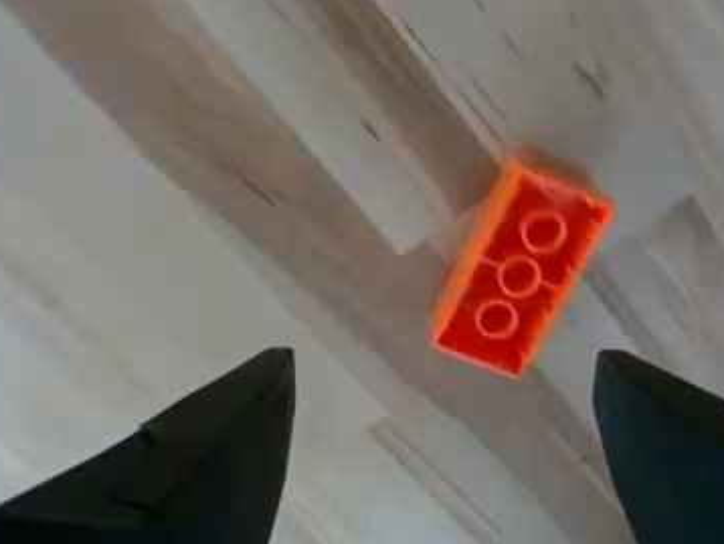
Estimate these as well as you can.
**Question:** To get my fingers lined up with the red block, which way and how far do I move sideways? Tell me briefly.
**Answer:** Roughly 29 mm right.

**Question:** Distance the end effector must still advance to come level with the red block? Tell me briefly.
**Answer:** 100 mm along the approach axis.

